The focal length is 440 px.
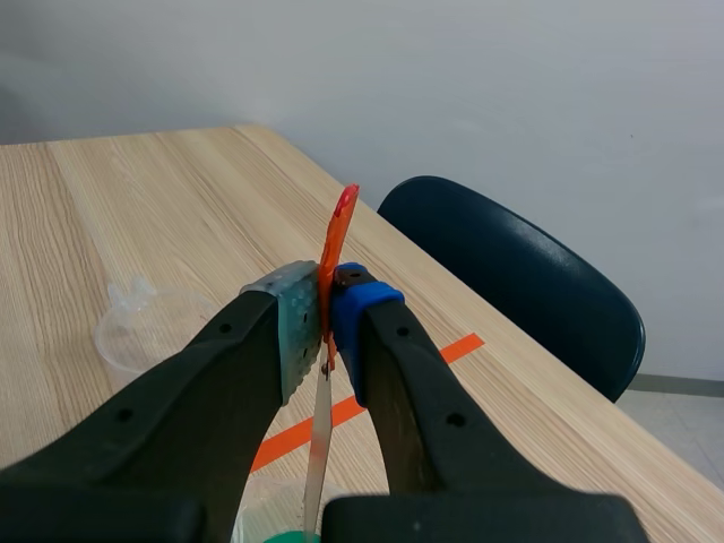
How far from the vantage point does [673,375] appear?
138.4 centimetres

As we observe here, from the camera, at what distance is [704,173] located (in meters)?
0.98

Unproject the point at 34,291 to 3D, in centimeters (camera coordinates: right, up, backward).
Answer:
(-35.9, -2.4, -46.9)

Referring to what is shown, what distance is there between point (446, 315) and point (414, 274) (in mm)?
82

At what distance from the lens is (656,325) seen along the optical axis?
125.9 cm

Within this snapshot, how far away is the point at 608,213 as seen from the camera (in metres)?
1.04

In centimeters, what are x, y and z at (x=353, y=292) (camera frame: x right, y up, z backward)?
(-0.4, -0.5, -10.5)

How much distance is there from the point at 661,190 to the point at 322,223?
821 mm

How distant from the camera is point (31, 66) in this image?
0.82 m

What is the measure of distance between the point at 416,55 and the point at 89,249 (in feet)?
2.12

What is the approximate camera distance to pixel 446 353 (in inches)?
19.67

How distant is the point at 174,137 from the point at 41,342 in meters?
0.49

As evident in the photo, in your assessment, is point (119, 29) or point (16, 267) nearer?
point (16, 267)

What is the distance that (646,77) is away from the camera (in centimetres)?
85.3

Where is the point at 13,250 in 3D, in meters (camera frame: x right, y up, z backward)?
(-0.416, 0.022, -0.510)

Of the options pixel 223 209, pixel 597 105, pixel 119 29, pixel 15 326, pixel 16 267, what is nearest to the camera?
pixel 15 326

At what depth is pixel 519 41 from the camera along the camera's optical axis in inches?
32.13

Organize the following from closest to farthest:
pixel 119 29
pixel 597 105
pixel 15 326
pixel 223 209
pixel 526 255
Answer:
pixel 15 326 → pixel 526 255 → pixel 223 209 → pixel 119 29 → pixel 597 105

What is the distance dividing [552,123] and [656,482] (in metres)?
0.72

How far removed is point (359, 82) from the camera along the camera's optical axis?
861 mm

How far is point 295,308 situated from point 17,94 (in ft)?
3.48

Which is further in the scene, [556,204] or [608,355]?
[556,204]
